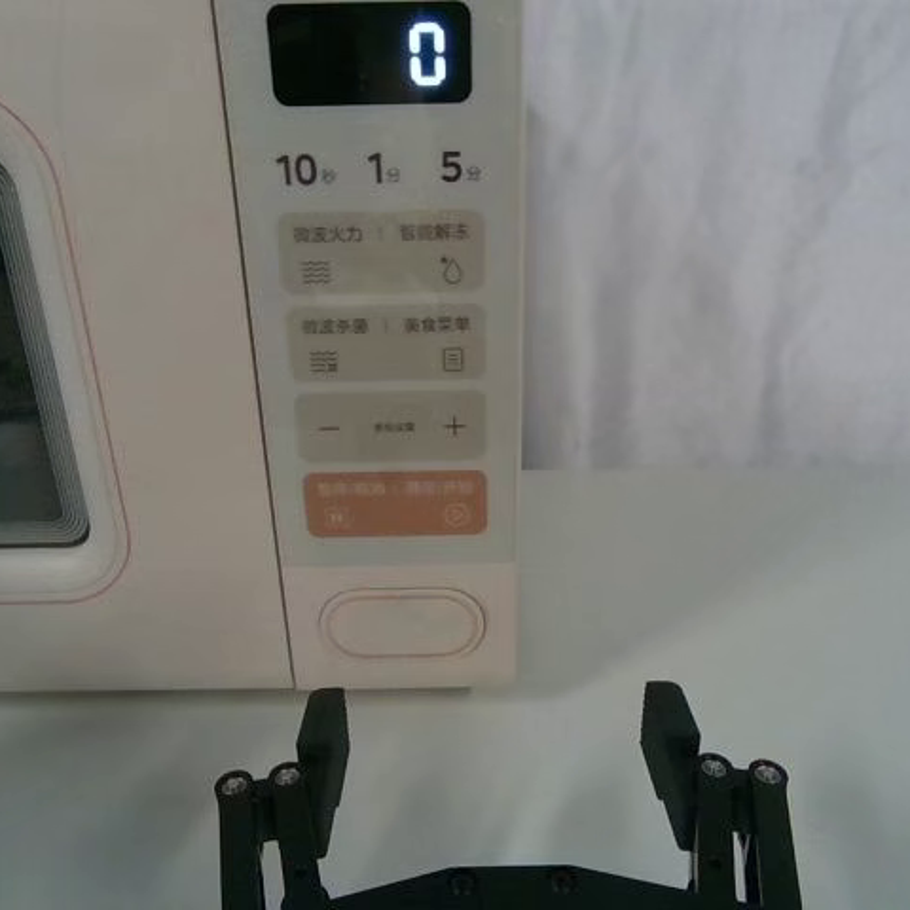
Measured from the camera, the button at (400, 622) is 26 centimeters away.
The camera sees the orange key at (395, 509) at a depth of 24 centimeters.
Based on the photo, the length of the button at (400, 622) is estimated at 6 centimeters.
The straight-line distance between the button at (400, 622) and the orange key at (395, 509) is 4 centimeters.
